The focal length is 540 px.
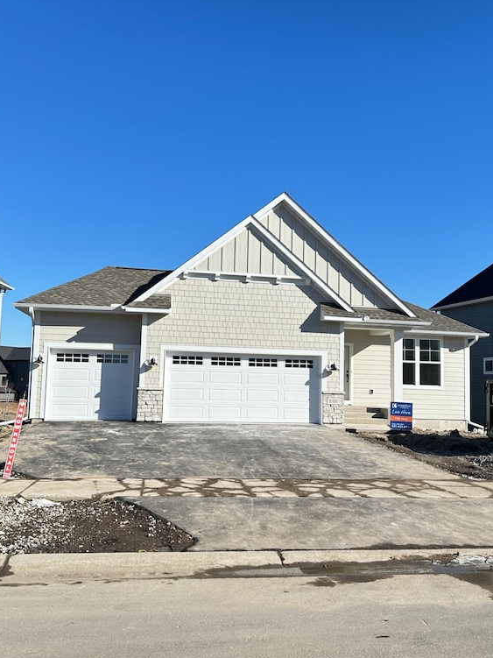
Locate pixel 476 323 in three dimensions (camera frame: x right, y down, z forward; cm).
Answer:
(1300, -30, 3023)

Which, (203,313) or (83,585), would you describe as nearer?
(83,585)

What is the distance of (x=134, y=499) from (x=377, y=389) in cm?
1413

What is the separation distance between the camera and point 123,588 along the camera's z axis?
4.93 m

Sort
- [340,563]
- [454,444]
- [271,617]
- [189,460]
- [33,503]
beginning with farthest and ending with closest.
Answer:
[454,444] → [189,460] → [33,503] → [340,563] → [271,617]

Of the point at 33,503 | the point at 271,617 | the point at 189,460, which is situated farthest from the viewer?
the point at 189,460

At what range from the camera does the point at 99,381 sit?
1778 cm

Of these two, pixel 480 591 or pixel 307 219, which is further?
pixel 307 219

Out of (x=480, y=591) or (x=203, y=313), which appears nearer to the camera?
(x=480, y=591)

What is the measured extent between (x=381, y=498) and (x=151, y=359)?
10.2 meters

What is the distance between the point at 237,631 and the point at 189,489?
458 cm

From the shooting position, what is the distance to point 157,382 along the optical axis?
1710cm

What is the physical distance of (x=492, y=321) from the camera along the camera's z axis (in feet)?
95.0

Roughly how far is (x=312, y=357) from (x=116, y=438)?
7240 millimetres

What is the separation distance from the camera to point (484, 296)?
29.3 meters

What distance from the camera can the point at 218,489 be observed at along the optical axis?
8.58m

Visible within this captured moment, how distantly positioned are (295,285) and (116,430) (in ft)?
24.6

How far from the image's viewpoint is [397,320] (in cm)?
1871

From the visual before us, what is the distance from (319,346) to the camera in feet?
59.0

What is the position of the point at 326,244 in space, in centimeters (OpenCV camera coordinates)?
(296, -312, 1993)

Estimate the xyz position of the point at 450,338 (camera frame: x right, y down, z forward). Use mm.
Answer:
(7921, 371, 20805)

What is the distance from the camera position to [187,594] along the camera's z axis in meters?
4.79

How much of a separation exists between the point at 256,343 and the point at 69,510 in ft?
36.4
